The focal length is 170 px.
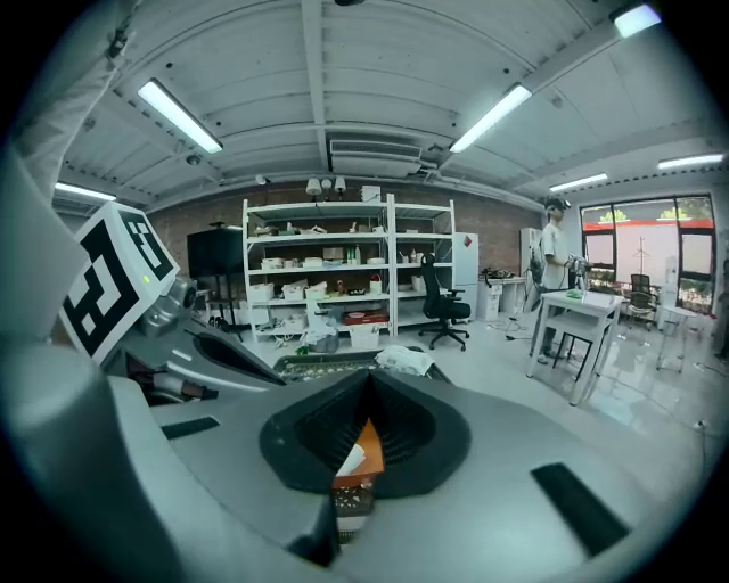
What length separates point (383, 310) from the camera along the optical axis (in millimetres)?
2876

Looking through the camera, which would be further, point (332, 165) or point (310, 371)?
point (332, 165)

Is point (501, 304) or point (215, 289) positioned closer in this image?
point (215, 289)

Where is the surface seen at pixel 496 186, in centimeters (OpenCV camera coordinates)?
(279.9, -224.3, 301.7)

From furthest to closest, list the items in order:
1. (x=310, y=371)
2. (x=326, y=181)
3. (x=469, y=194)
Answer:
1. (x=469, y=194)
2. (x=326, y=181)
3. (x=310, y=371)

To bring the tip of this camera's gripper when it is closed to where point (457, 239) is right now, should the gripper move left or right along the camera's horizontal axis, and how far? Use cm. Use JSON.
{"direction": "right", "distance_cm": 132.5}

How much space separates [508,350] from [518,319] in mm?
1306

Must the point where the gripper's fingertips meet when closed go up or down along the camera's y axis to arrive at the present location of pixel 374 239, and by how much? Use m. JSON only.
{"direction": "up", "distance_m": 0.780}

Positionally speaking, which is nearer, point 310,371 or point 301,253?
point 310,371

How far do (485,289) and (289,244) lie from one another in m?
3.391

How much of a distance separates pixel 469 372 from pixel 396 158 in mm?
2839

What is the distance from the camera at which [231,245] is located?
2136 millimetres

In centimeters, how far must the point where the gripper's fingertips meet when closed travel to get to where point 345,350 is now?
205.4

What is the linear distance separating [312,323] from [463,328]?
2.203 meters

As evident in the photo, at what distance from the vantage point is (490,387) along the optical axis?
3.839 ft

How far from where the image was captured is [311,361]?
650 millimetres

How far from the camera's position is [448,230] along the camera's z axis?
2631 mm

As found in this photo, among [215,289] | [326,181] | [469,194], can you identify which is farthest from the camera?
[469,194]

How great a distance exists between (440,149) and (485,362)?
2530mm

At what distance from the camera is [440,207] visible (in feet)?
7.531

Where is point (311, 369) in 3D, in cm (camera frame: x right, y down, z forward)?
(-22.5, 31.7, 60.1)

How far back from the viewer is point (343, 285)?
9.129ft

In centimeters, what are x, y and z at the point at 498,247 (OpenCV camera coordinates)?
(280.5, -85.4, 323.4)

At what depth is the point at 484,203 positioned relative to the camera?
306.0cm

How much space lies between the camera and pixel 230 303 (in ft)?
7.449

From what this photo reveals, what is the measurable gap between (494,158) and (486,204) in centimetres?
109.0

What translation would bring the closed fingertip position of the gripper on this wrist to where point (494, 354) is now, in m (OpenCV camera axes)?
(1.415, 0.722, 1.524)
